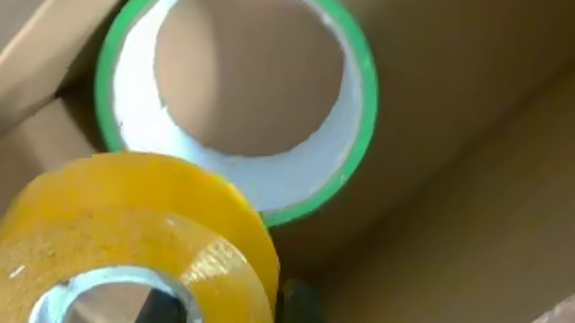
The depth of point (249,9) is 22 centimetres.
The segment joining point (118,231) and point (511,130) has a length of 18 centimetres.
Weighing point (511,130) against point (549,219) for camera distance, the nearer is point (549,219).
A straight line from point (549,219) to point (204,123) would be 13 centimetres long.
